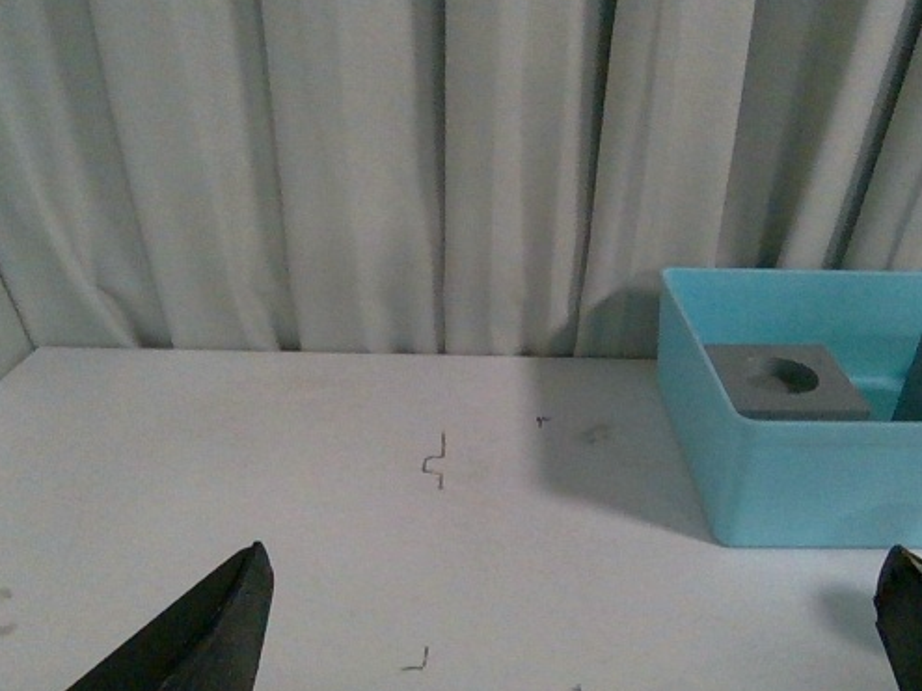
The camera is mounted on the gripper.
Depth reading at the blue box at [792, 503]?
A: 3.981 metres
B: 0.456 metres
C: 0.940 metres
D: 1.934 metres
B
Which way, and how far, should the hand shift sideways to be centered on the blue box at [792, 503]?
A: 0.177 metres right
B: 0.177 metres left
A
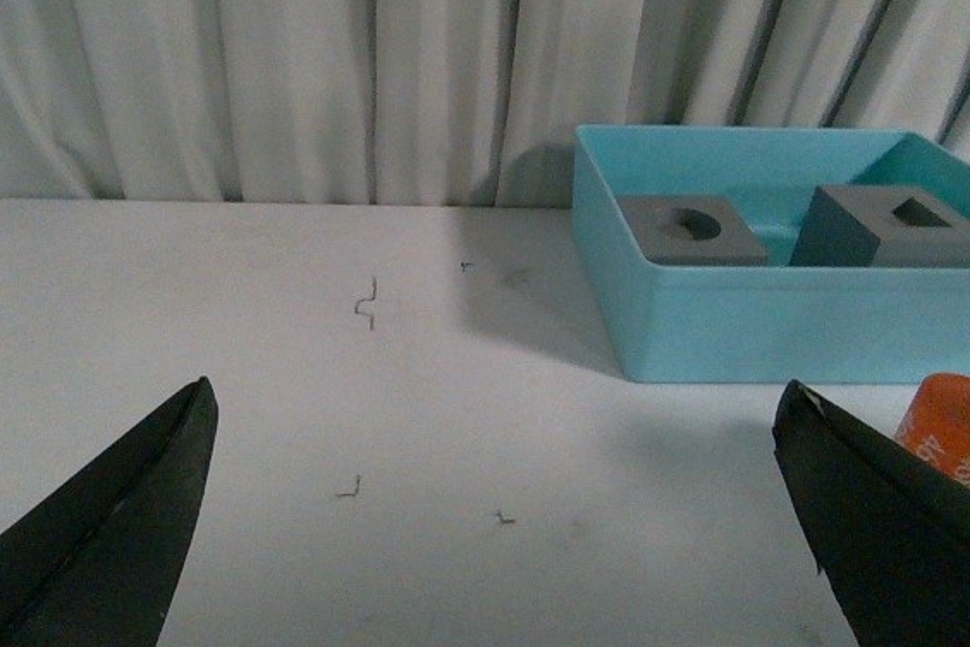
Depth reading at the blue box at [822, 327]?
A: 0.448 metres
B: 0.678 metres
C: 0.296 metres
A
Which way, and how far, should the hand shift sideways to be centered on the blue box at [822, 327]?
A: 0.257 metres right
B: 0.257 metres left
A
